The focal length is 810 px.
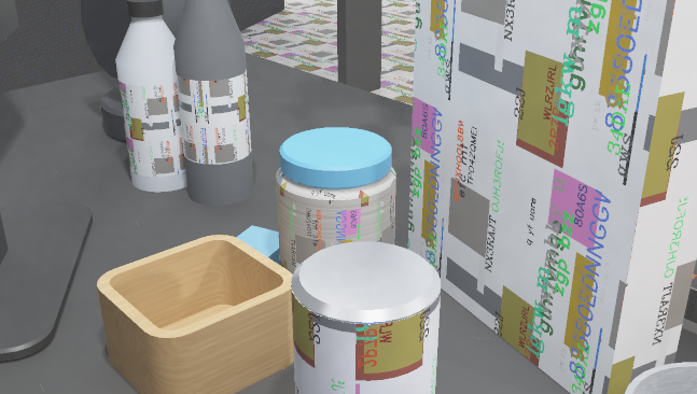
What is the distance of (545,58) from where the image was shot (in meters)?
0.44

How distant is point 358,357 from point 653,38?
0.20m

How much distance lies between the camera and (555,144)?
1.479 ft

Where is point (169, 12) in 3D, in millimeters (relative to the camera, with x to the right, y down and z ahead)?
(-178, -184, 811)

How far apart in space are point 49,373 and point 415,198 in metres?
0.28

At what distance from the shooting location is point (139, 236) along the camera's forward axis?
2.195ft

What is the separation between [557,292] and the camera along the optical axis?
18.71 inches

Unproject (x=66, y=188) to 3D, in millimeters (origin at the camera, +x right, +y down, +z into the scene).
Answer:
(-263, -7, 755)

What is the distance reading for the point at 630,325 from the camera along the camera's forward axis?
1.444 ft

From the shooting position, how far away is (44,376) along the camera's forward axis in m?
0.50

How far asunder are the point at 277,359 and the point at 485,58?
22.4 cm

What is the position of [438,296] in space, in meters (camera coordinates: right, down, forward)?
(0.044, 0.048, 0.391)

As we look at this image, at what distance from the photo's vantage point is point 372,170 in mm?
491

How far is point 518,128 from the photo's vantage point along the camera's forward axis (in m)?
0.48

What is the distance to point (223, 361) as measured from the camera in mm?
471

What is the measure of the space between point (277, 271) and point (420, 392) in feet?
0.48

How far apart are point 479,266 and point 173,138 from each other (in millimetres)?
326
